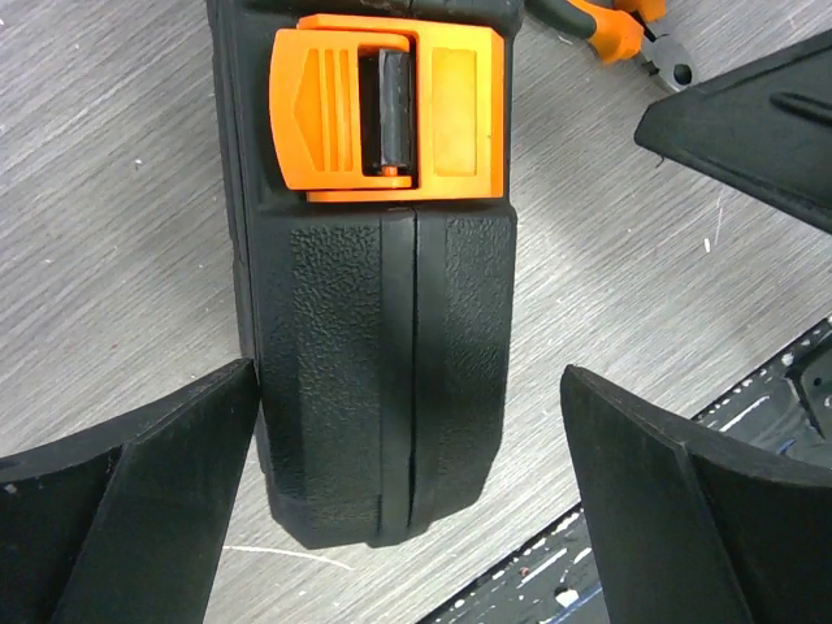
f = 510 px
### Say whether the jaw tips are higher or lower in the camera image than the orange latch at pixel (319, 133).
The jaw tips are lower in the camera image.

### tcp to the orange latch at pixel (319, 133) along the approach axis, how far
Along the gripper's pointing direction, the orange latch at pixel (319, 133) lies ahead of the fingertips by 0.4 inches.

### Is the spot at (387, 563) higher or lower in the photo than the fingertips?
In the photo, the spot at (387, 563) appears lower than the fingertips.

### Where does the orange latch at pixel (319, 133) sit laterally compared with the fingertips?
The left-right offset of the orange latch at pixel (319, 133) with respect to the end effector is 0.7 inches left.

